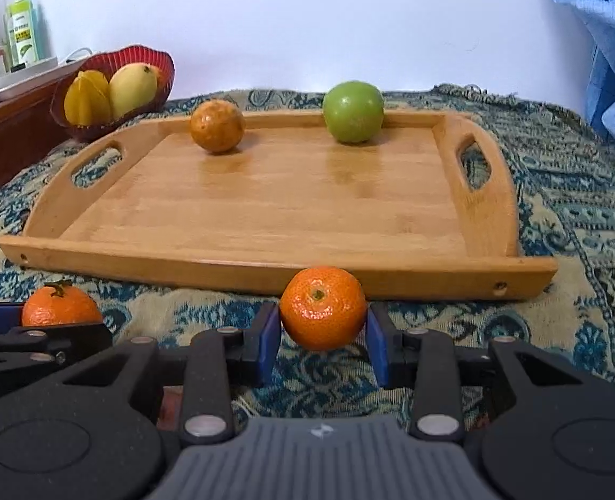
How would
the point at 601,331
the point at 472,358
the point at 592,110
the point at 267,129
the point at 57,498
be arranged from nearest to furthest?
the point at 57,498 → the point at 472,358 → the point at 601,331 → the point at 267,129 → the point at 592,110

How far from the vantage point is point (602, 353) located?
164 mm

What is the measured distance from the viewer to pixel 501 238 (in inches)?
8.00

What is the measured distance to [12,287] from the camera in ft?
0.808

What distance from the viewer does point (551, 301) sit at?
19.4 cm

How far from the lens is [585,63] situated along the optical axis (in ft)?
1.864

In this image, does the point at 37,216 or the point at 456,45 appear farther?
the point at 456,45

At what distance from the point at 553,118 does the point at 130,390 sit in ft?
1.871

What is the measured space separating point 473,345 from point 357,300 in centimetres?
8.3

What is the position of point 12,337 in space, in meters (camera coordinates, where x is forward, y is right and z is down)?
(0.104, -0.098, 0.031)

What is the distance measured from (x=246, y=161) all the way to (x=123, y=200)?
11.6cm

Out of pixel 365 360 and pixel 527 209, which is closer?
pixel 365 360

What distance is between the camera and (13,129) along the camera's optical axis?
1.623 ft

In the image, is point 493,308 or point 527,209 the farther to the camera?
point 527,209

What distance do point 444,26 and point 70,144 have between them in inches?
26.62

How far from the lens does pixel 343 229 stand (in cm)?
25.5

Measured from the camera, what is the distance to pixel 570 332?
17.6 cm

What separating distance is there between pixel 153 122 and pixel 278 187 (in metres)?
0.226

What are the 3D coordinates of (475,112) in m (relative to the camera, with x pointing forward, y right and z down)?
(0.484, 0.228, -0.184)

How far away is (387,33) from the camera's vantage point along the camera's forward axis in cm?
62.7

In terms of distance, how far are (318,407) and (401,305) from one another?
7.2cm

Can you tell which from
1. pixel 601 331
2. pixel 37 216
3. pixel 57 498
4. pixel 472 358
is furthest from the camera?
pixel 37 216

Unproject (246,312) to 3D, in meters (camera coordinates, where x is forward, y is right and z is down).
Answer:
(0.210, -0.033, 0.033)
